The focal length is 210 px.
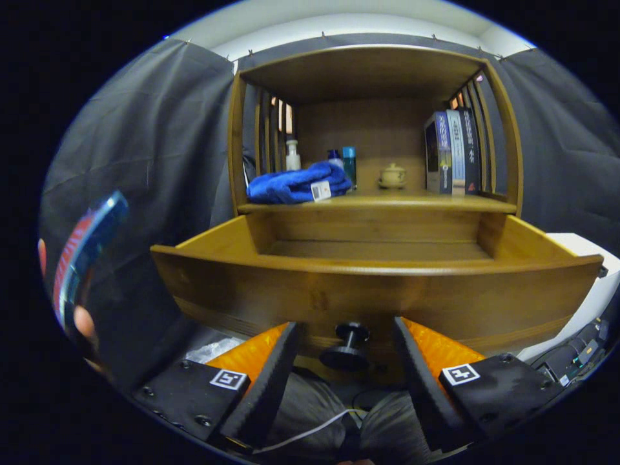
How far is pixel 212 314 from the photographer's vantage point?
0.23m

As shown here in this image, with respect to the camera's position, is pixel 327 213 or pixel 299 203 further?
pixel 327 213

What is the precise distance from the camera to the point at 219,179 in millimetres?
1166

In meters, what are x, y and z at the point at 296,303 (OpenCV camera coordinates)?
(-0.012, 0.065, 0.162)

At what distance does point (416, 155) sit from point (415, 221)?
33.2 centimetres

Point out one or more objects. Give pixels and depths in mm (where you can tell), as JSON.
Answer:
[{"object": "small lidded ceramic pot", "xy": [392, 177], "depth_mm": 557}, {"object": "countertop", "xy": [391, 202], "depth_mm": 335}, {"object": "white box", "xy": [600, 297]}, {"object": "blue folded cloth", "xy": [296, 183], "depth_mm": 372}, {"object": "teal bottle", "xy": [349, 163], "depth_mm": 590}, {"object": "white bottle", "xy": [293, 156], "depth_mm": 627}]

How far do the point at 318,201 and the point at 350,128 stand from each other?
443 millimetres

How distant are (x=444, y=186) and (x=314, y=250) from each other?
1.201 ft

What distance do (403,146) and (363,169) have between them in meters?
0.17

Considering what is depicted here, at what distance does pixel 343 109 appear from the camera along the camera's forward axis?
63.7 cm

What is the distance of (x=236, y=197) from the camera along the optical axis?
1.448 feet

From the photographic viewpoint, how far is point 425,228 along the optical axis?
436 millimetres

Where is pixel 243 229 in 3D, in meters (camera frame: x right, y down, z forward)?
(-0.144, -0.008, 0.443)

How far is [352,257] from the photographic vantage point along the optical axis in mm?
425

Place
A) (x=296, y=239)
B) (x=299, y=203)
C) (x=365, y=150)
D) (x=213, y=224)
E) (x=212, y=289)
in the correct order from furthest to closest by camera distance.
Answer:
1. (x=213, y=224)
2. (x=365, y=150)
3. (x=296, y=239)
4. (x=299, y=203)
5. (x=212, y=289)

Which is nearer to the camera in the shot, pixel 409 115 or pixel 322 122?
pixel 409 115

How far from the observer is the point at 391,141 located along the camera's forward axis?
24.25 inches

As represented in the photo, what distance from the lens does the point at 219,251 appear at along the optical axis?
365mm
